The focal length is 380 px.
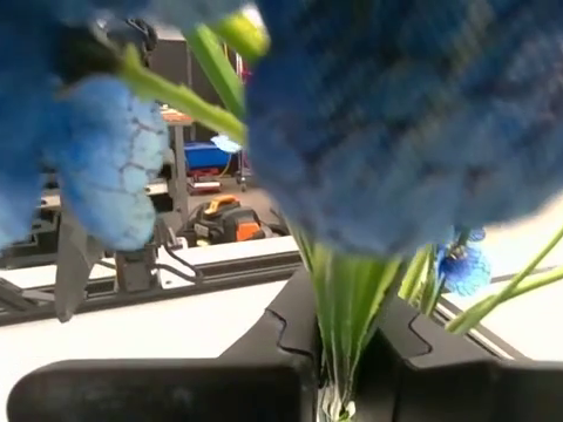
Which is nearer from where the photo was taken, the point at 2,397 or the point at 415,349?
the point at 415,349

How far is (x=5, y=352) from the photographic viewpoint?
0.447 metres

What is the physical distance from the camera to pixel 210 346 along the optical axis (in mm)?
459

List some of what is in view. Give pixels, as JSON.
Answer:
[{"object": "blossoms", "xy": [448, 129]}]

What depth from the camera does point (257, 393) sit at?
1.37 inches

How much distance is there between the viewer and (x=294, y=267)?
2.076ft

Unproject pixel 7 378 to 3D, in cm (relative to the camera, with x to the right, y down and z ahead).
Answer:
(-29.0, 17.7, 40.9)

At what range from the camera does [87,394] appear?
35 mm

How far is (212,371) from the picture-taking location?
0.034 meters

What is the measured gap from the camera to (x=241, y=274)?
60.8 centimetres

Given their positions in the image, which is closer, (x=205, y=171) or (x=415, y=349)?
(x=415, y=349)

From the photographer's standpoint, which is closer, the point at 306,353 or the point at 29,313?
the point at 306,353

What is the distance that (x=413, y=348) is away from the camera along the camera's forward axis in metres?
0.060

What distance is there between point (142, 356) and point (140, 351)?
0.46 inches

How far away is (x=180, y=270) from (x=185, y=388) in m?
0.597

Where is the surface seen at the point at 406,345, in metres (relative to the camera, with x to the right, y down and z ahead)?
(0.021, 0.022, 0.062)

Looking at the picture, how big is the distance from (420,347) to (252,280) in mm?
556

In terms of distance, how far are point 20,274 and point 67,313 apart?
51.5cm
